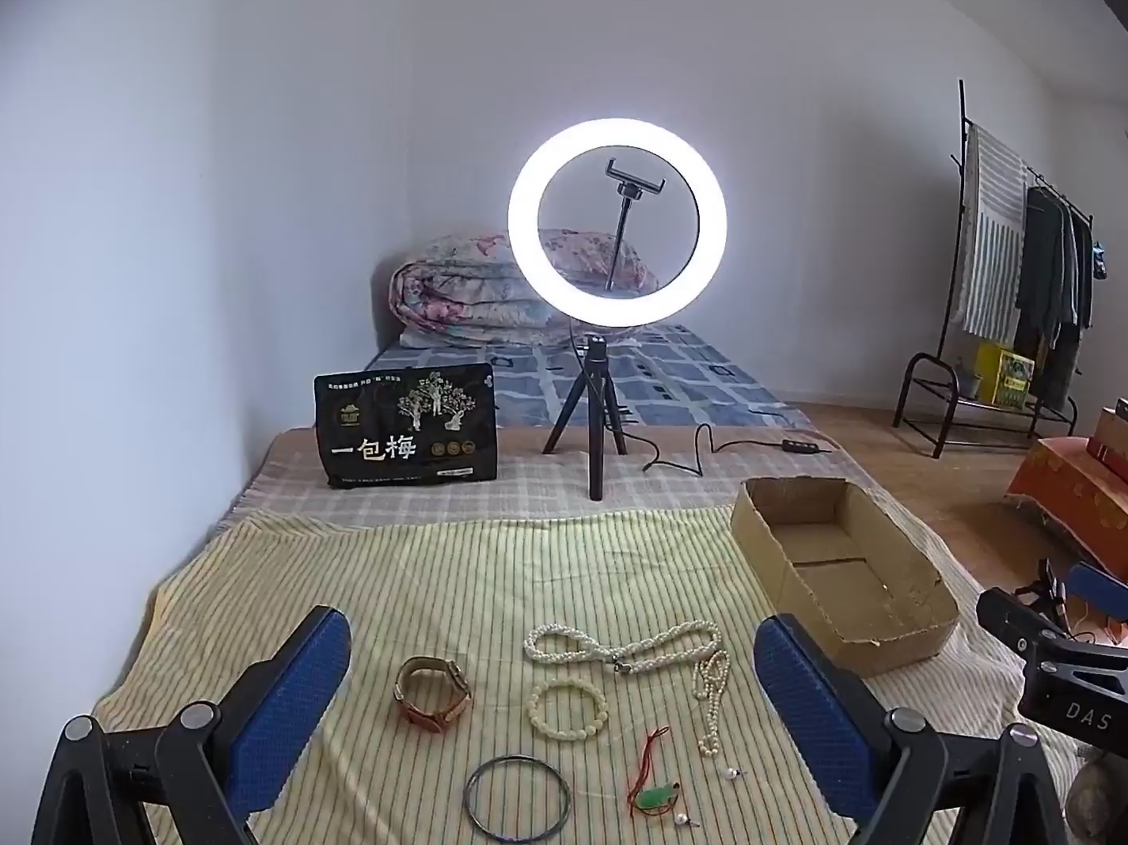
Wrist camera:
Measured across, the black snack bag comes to 0.15 m.
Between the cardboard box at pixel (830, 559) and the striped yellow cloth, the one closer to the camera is the striped yellow cloth.
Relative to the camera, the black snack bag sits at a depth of 0.59 m.
